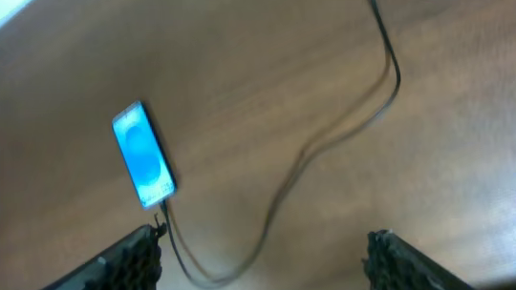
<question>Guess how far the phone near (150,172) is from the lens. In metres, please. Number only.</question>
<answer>0.492</answer>
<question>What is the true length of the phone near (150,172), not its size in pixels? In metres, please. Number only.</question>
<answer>0.163</answer>
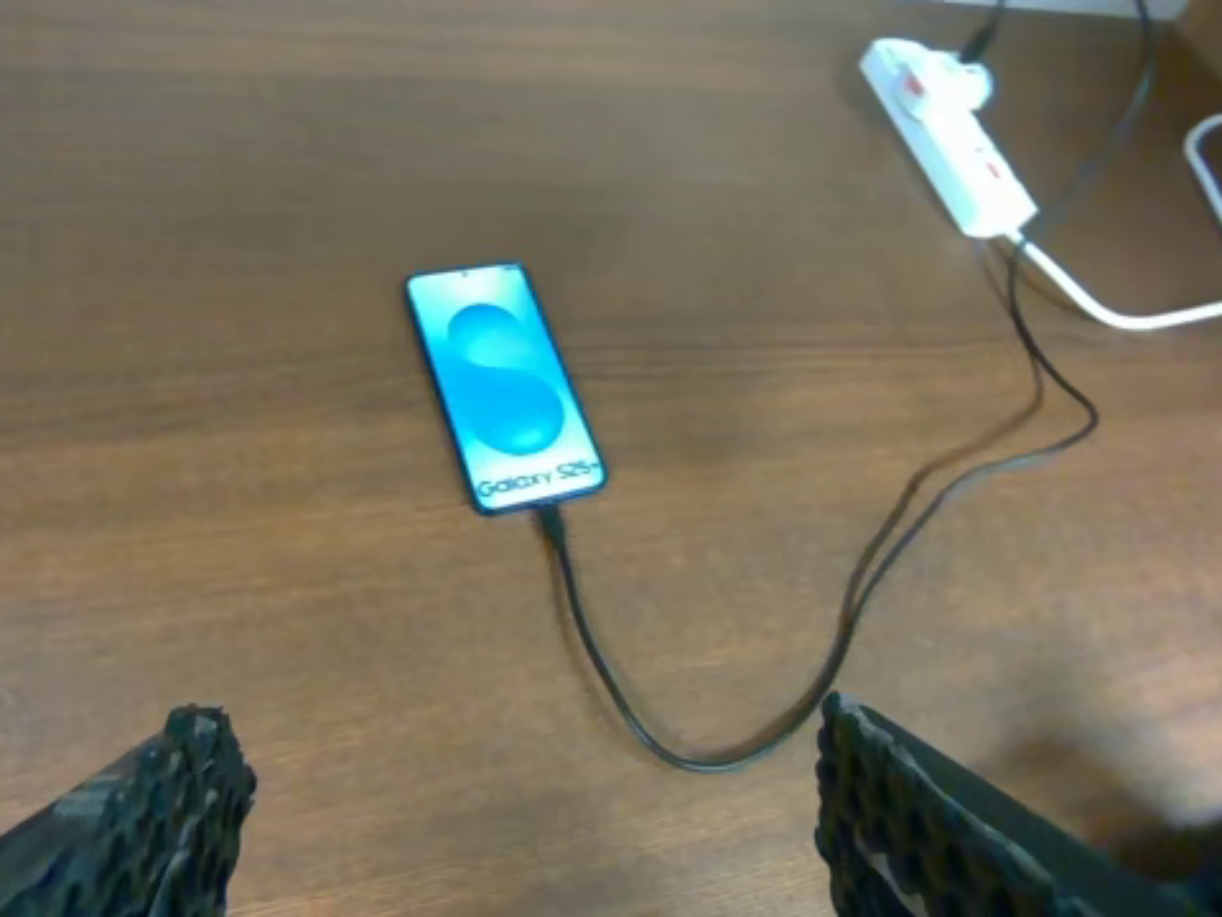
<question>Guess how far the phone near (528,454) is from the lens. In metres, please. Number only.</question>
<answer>0.446</answer>
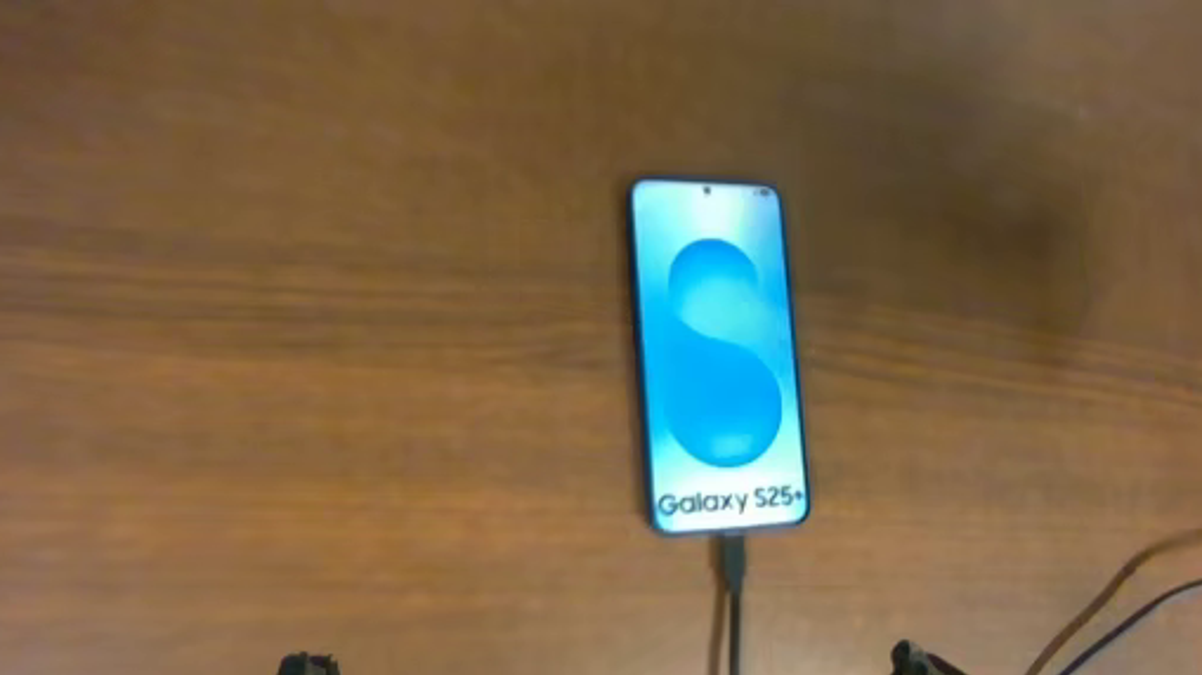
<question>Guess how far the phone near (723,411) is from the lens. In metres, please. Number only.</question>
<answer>0.339</answer>
